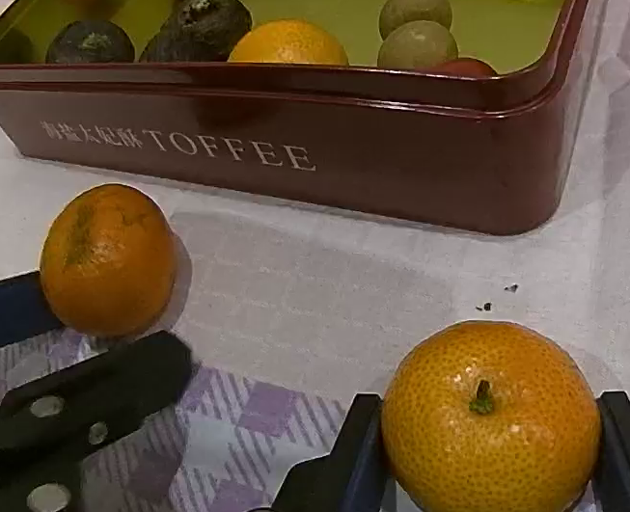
Question: Where in the image can you see the stemmed orange? Don't guess: give "none" if it isn't shown.
Answer: 489,438

Question: Work out how far the spot at pixel 45,94 is from the camera's viewpoint.
Answer: 188 millimeters.

Question: What's the distance to the spot at pixel 286,74 from the camera position?
Answer: 133 millimeters.

